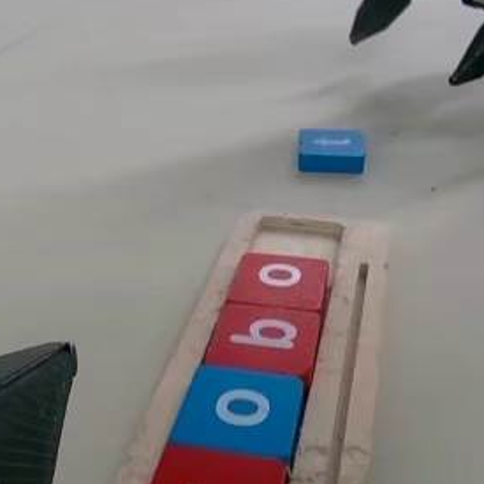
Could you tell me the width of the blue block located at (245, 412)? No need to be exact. roughly 0.03 m
